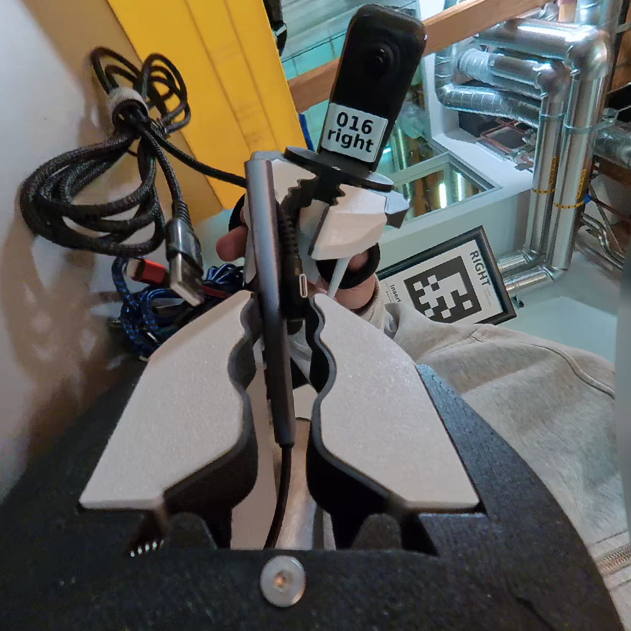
Is the separation between the red plug at <150, 269> and the camera under 30 centimeters? True or false? true
Is the slim grey hub at <266, 245> nearer the camera than pixel <480, 3>, or is it the reverse? the slim grey hub at <266, 245>
Give the depth of the silver-tipped plug at <303, 283> relative to the camera. 13.3 centimeters
